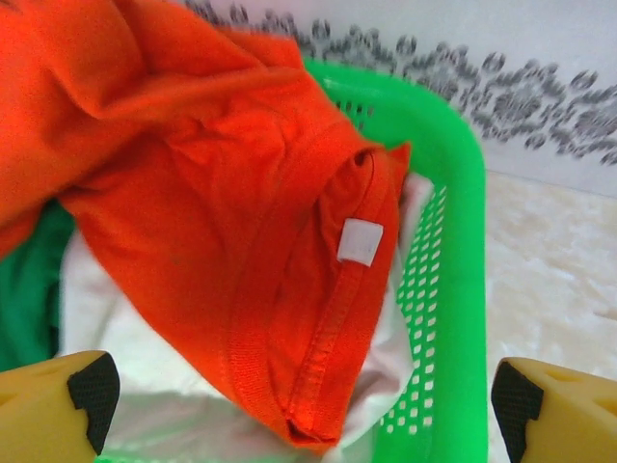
**Question:** Which way must the camera pan, right or left, for the orange-red t-shirt at (194, 193) to arrive at the middle of the frame? Format: JSON
**Answer:** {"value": "left"}

**Question:** If the camera swivels sideways, in which direction, left or right, is the white t-shirt at (146, 377) lost before it is ever centred? Format: JSON
**Answer:** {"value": "right"}

**Question:** Between the white t-shirt at (146, 377) and the image centre, which has the smaller pixel x-coordinate, the object or the centre? Format: JSON
**Answer:** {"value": "the object"}

